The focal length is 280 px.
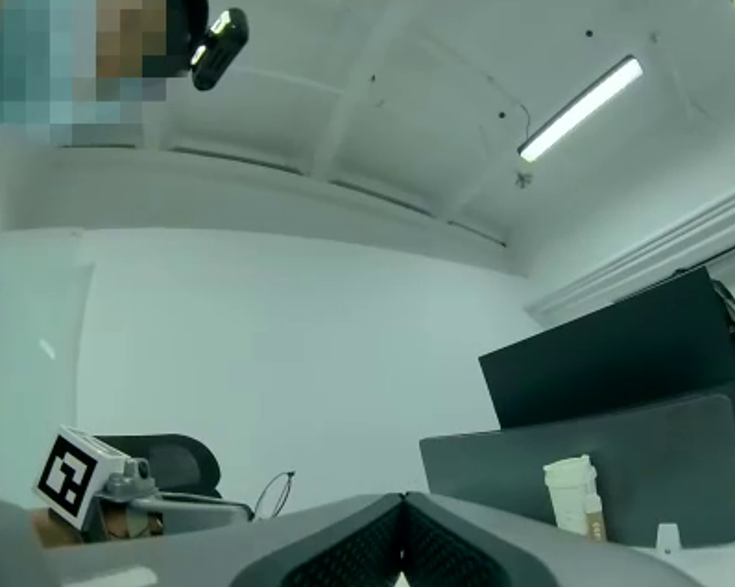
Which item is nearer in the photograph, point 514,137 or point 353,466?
point 353,466

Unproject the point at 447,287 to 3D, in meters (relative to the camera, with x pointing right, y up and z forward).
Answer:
(0.788, 0.079, 2.705)

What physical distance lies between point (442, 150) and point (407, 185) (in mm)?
589

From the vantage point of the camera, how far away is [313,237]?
94.29 inches

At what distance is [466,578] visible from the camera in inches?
1.77

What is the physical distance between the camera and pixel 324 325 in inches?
76.10

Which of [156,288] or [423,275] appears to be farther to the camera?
[423,275]

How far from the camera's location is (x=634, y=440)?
0.28 m

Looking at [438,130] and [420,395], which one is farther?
[438,130]

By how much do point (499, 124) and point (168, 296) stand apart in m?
3.09

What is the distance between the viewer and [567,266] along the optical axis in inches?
114.90

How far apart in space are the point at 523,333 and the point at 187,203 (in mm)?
3483

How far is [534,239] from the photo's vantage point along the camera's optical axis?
340.4 cm

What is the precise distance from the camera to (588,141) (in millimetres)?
2353

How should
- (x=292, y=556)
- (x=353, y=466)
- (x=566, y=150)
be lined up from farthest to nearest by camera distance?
(x=566, y=150), (x=353, y=466), (x=292, y=556)

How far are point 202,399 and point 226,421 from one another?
0.18 meters

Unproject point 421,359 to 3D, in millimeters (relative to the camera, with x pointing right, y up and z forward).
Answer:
(423, -506, 2098)

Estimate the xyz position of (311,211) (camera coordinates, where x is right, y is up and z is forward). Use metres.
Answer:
(-0.514, 0.754, 2.585)

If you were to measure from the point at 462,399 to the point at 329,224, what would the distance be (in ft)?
6.30

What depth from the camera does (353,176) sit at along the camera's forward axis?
3.06m

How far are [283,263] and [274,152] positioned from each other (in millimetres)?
1418

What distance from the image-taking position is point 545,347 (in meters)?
0.59

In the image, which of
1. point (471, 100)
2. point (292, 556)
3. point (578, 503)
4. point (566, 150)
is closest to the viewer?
point (292, 556)
